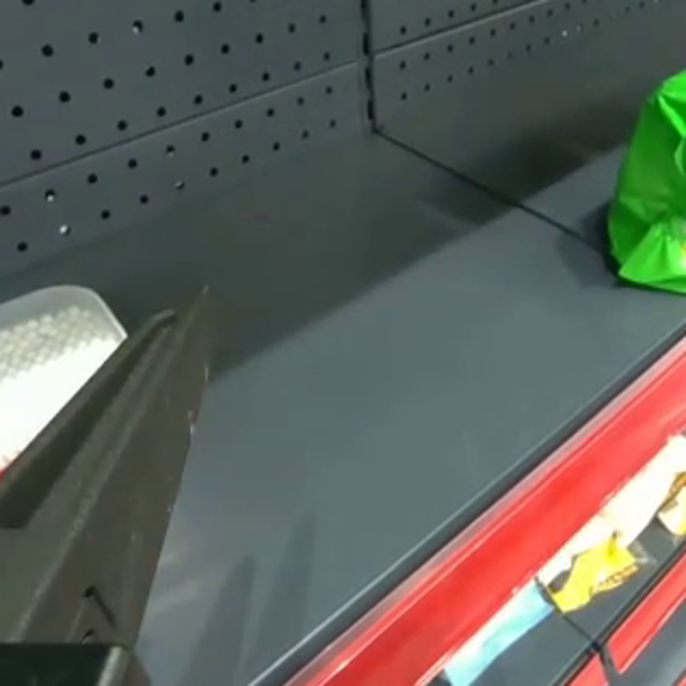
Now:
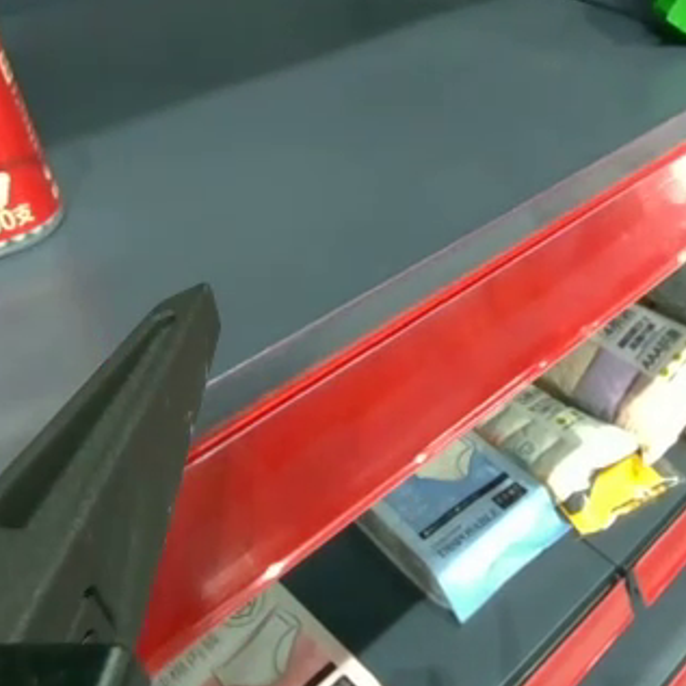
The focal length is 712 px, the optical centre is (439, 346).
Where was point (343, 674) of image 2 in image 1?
out of view
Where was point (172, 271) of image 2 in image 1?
[255, 538]
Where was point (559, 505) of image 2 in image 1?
[545, 587]
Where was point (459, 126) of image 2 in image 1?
[457, 386]
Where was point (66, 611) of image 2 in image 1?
on the gripper
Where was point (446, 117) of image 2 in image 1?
[447, 376]
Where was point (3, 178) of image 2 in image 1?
hidden
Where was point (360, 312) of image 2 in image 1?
[389, 585]
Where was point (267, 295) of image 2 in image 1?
[324, 567]
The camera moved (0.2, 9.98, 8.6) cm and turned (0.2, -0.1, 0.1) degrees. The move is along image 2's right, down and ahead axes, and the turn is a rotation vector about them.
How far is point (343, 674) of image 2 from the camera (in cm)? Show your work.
Same point in image 1: out of view, so can't triangulate
Estimated depth ≈ 48.4 cm
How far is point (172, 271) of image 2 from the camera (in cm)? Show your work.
Same point in image 1: (255, 538)
Lens distortion: small
Corrected for the turn = (255, 538) rotated by (-0.2, 0.1, -0.1) degrees = (256, 541)
Shift in y = 541 − 271 = 270 px
Pixels from centre = 541 − 346 = 195 px
Depth = (focal length × move down − pixels from centre × move ahead) ÷ shift = (712 × 9.98 − 195 × 8.6) ÷ 270 = (7105.76 − 1677) ÷ 270 = 5428.76 ÷ 270 = 20.1 cm
